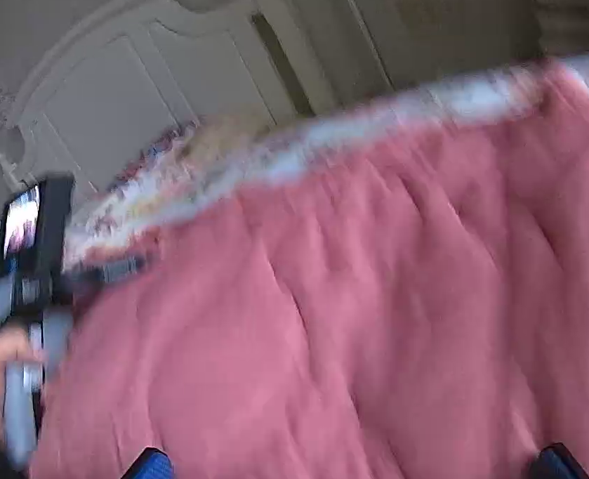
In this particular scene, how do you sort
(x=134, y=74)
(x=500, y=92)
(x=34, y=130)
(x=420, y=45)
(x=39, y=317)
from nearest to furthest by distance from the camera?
(x=39, y=317) → (x=500, y=92) → (x=420, y=45) → (x=134, y=74) → (x=34, y=130)

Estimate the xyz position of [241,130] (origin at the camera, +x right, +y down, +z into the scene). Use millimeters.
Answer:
(-159, -322, 1239)

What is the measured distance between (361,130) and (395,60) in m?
0.749

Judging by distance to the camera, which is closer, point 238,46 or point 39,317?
point 39,317

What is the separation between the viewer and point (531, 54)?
3.237 feet

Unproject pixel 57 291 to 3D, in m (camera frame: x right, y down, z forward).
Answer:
(-0.176, 0.029, 0.285)

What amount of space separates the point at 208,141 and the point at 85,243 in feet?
2.163

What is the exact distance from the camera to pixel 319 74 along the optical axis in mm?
1187

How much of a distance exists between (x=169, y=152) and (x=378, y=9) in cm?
67.7

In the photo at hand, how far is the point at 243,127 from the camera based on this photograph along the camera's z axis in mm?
1254

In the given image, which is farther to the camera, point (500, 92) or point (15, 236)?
point (500, 92)

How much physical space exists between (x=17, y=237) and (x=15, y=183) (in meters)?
1.850

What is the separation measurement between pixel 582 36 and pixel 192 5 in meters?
1.047

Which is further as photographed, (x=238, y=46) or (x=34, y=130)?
(x=34, y=130)

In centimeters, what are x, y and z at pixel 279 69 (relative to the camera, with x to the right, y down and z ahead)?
(-5.7, -50.5, 121.6)

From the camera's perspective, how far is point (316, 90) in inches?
47.91

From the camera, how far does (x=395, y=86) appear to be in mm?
1169

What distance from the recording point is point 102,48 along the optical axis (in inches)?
50.83

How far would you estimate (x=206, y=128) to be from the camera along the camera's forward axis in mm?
1280

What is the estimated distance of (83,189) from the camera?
5.509ft

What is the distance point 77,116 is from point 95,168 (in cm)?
23.2

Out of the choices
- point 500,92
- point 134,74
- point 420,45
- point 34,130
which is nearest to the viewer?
point 500,92

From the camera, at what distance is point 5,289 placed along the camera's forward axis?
27.2 centimetres
